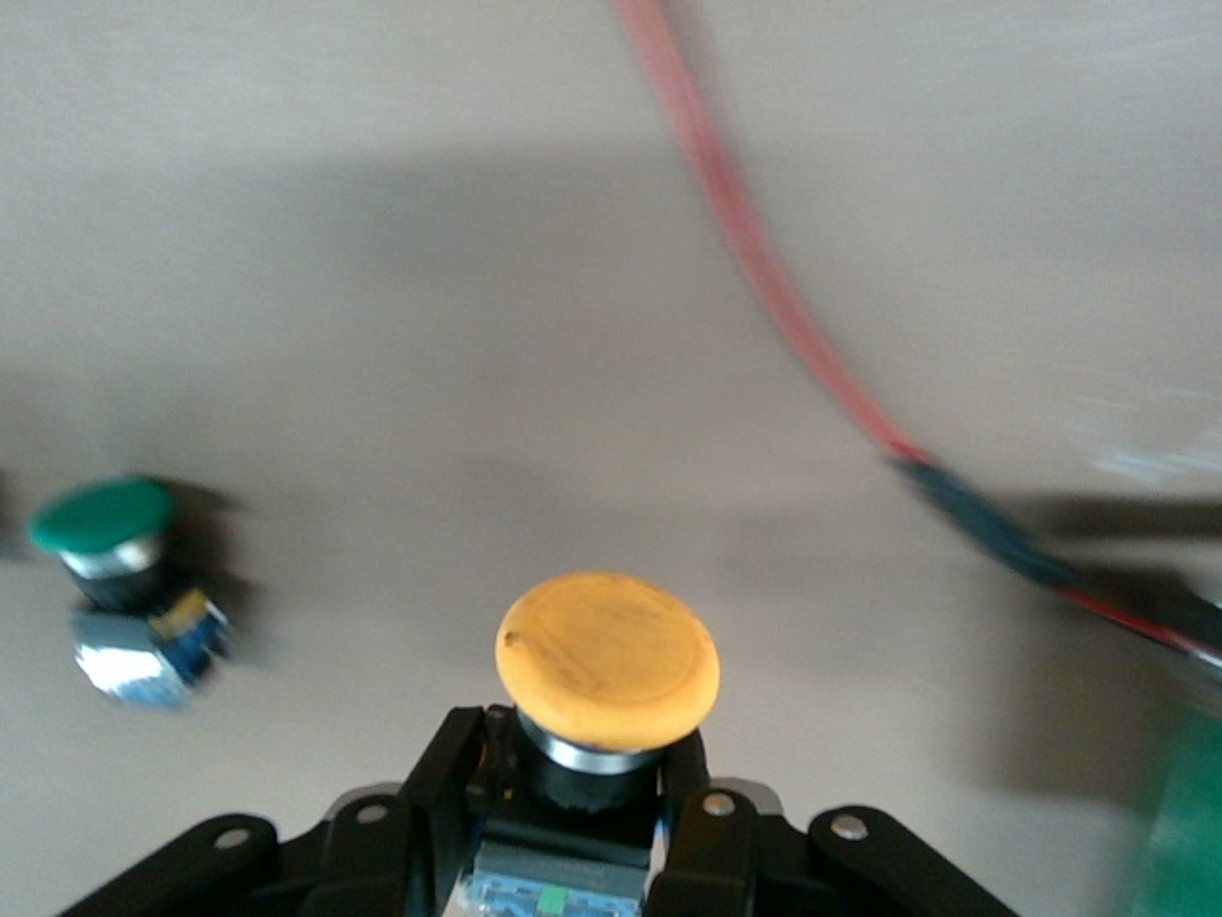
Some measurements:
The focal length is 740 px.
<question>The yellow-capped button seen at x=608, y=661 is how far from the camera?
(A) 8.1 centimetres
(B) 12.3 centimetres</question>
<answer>(B)</answer>
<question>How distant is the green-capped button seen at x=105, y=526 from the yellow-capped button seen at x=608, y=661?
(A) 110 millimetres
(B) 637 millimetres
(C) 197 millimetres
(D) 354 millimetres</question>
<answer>(C)</answer>
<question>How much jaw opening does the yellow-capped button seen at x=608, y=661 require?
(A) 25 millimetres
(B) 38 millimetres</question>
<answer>(B)</answer>
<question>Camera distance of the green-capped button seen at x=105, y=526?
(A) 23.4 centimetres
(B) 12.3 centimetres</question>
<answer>(A)</answer>
